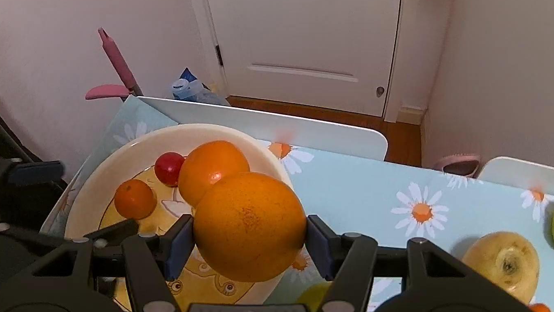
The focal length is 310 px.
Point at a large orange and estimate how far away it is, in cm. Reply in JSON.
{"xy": [248, 220], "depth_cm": 12.1}
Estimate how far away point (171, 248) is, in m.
0.102
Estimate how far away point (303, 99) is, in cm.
140.8
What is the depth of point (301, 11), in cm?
106.2
